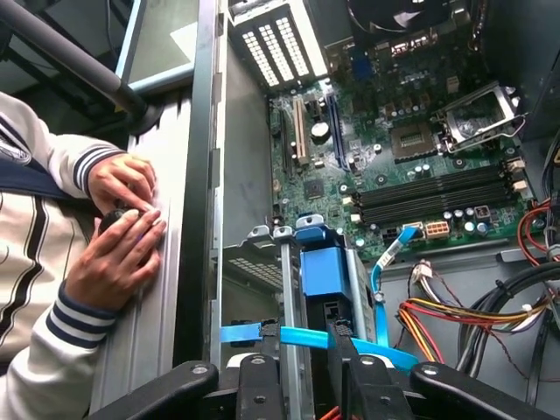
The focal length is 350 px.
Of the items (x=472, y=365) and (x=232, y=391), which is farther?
(x=472, y=365)

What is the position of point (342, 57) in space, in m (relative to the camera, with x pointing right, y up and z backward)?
(0.076, 0.190, -0.416)

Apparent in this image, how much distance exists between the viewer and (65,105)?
76.38 inches

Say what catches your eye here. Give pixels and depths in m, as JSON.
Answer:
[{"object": "motherboard", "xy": [393, 148], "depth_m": 0.368}]

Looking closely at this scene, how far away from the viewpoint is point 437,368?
10.5 centimetres

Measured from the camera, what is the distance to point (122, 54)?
1.986ft

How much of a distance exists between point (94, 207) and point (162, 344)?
320 millimetres

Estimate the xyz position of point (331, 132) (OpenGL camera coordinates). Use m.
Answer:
(0.060, 0.096, -0.408)

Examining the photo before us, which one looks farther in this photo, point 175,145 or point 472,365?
point 175,145

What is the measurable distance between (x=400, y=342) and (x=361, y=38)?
0.311 metres

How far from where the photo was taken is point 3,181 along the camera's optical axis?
19.39 inches

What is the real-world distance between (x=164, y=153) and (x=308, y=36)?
10.71 inches

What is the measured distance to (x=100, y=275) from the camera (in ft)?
1.309

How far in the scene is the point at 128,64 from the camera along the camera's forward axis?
59.2cm

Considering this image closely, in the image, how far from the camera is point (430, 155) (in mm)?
351

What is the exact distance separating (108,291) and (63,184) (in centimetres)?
25.3

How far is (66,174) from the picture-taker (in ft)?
1.771

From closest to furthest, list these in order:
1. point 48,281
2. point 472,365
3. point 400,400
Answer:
point 400,400
point 472,365
point 48,281
